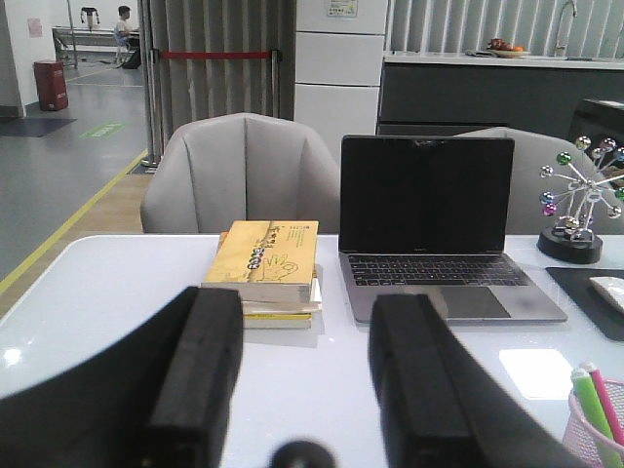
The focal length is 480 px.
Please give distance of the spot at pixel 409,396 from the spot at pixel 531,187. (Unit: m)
Roughly 1.141 m
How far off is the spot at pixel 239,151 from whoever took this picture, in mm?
Roughly 1173 mm
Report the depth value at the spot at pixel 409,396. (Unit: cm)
Roughly 7.9 cm
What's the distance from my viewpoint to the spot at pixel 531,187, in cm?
Roughly 110.7 cm
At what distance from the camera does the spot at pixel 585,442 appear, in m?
Roughly 0.397 m
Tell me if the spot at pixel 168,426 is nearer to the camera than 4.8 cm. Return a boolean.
False
